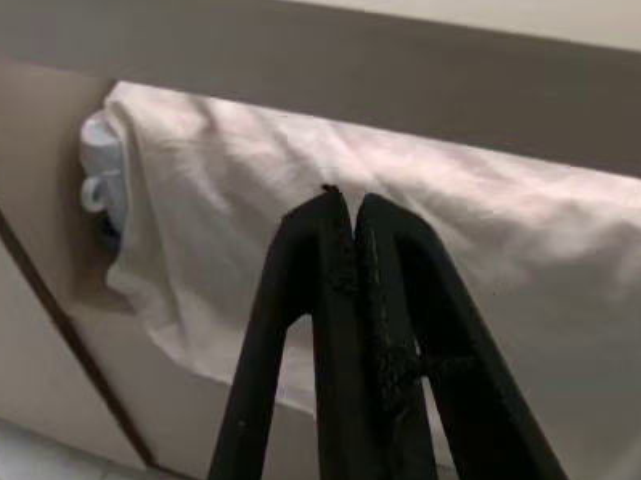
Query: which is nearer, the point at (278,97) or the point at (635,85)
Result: point at (635,85)
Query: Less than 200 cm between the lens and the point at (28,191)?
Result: yes
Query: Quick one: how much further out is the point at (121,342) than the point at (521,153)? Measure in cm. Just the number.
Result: 50.3
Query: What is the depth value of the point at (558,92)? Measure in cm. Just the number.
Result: 57.1
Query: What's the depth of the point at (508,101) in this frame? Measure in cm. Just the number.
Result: 59.2
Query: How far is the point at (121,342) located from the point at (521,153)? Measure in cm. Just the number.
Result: 62.5
